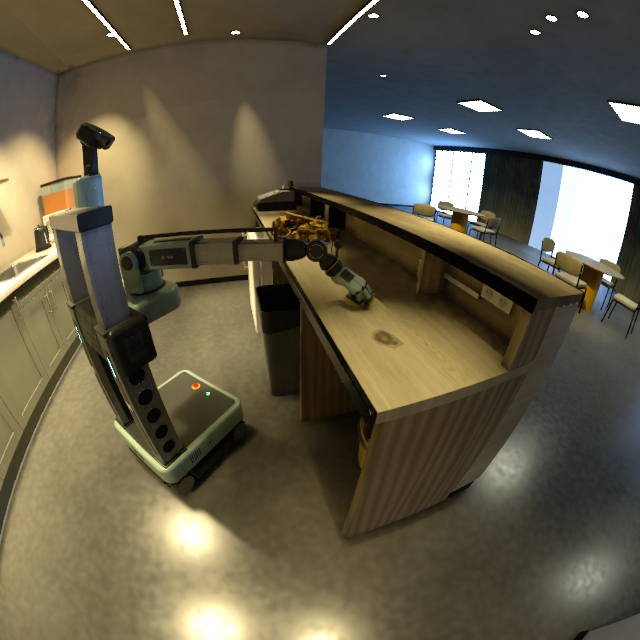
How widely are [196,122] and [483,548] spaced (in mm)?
4020

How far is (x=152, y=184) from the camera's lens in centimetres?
255.7

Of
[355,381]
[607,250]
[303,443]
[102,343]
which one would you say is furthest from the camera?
[607,250]

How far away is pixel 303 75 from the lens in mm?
2413

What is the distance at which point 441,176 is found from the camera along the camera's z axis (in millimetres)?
10550

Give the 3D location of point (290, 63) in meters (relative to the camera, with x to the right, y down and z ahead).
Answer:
(-0.321, -2.795, 2.300)

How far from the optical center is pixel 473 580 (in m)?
0.769

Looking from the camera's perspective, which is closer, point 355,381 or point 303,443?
point 355,381

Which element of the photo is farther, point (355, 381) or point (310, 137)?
point (310, 137)

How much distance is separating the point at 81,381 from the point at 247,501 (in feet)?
5.380

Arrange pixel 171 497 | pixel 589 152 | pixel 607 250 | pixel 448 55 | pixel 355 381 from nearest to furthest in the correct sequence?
pixel 355 381 < pixel 171 497 < pixel 448 55 < pixel 589 152 < pixel 607 250

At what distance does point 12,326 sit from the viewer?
42.90 inches

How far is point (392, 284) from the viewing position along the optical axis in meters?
1.185

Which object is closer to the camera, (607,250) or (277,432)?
(277,432)

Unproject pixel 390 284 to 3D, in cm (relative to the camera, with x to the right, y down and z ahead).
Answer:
(29.3, -14.8, 118.4)

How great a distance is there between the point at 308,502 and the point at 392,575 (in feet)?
1.715

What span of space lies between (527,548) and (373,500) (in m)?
0.953

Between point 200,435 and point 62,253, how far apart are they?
3.162ft

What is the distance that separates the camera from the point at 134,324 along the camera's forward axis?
0.759 m

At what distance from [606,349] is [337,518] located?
368.9 centimetres

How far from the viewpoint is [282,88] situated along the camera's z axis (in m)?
2.442

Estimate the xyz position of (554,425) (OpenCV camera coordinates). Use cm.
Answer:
(166.5, 74.9, 150.3)

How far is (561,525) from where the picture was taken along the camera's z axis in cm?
88.0
